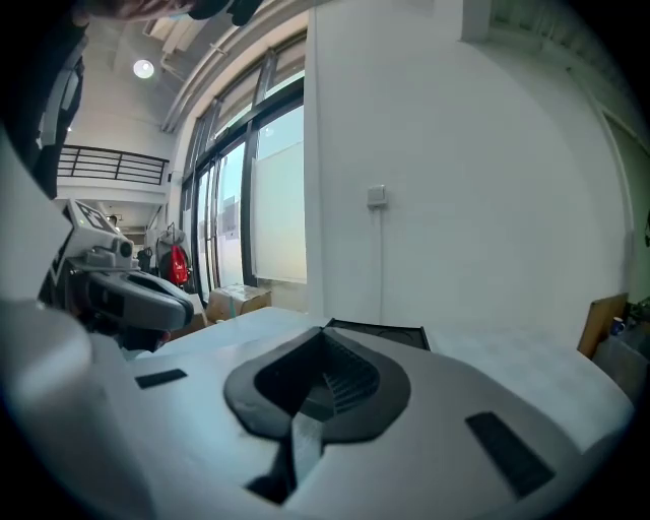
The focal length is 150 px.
the depth at the point at (211, 164)?
The distance from the camera to the point at (211, 164) is 1.842m.
The point at (437, 141) or the point at (333, 150), farther from camera?
In this photo, of the point at (437, 141) and the point at (333, 150), the more distant one is the point at (333, 150).
Between the point at (208, 256) and the box near (379, 330), how far is it?
The distance from the box near (379, 330) to the point at (208, 256) is 2.337m.
